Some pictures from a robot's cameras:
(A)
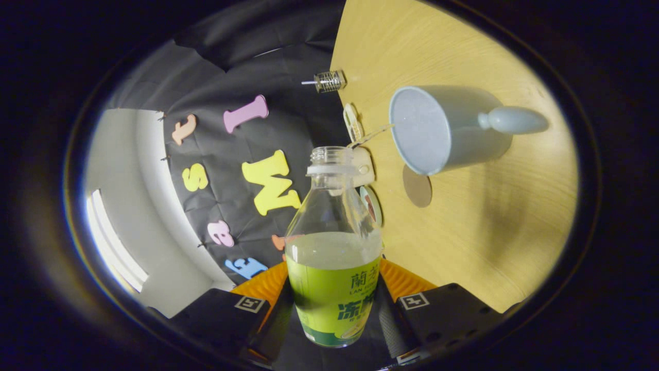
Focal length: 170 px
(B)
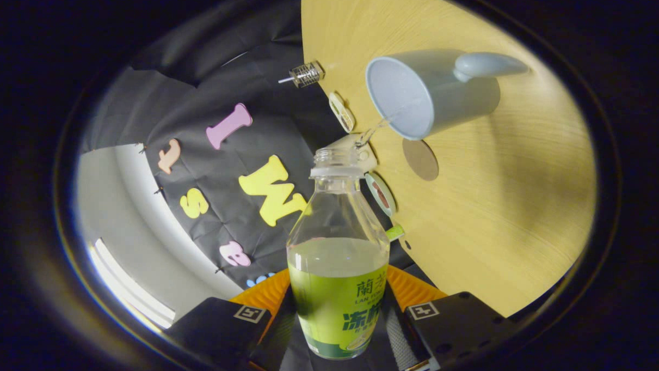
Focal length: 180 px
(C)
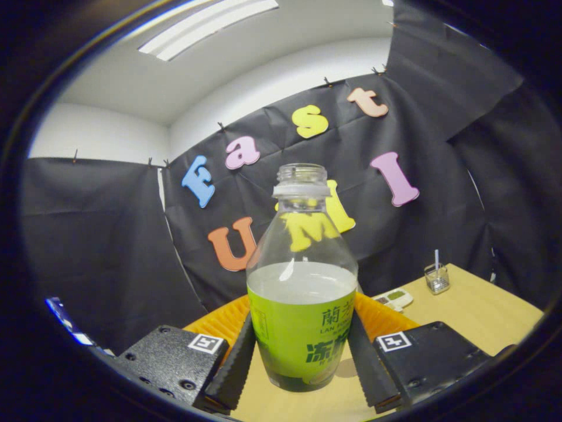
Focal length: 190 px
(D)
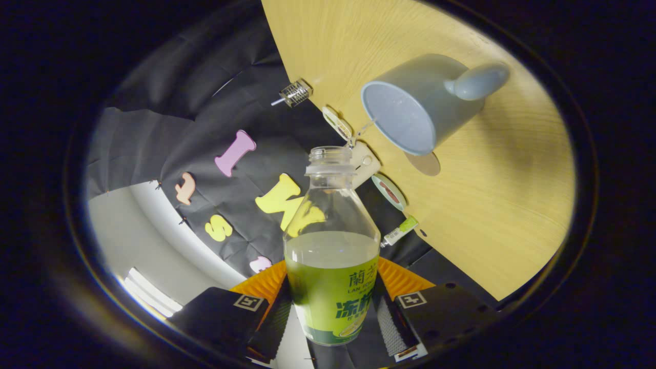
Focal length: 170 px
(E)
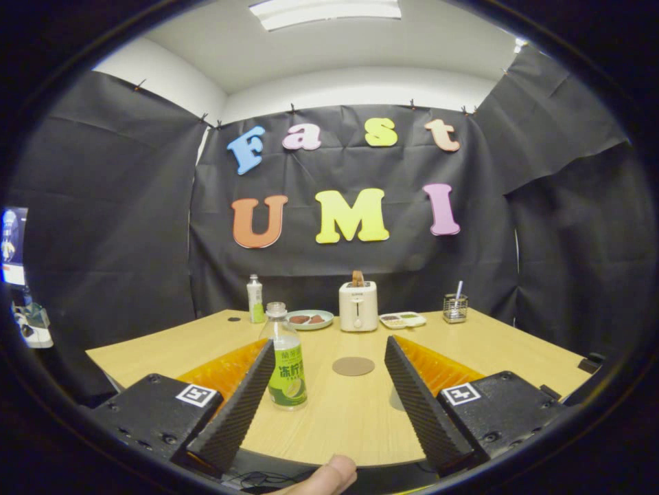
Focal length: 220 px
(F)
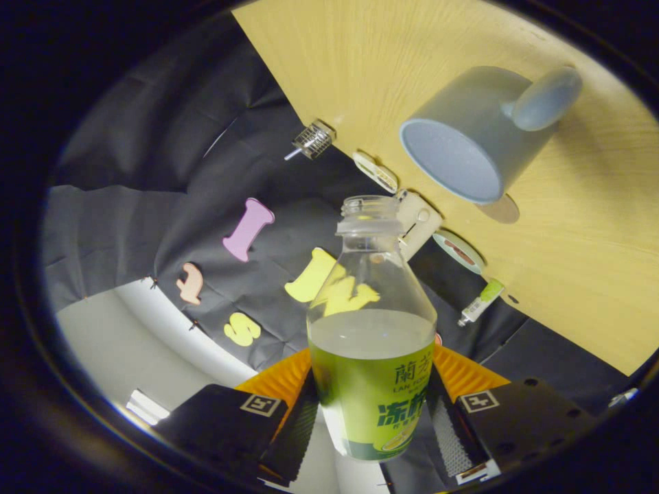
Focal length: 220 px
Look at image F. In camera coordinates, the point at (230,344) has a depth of 114.6 cm.
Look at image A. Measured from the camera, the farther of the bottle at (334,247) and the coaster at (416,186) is the coaster.
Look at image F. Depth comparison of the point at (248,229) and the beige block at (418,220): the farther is the point at (248,229).
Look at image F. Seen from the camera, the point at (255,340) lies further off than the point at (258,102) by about 37.2 cm.
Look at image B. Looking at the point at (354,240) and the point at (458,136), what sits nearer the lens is the point at (354,240).
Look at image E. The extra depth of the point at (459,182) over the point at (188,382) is 91.3 cm.
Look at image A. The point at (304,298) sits 8.6 cm from the camera.
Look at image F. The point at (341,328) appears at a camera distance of 8.3 cm.
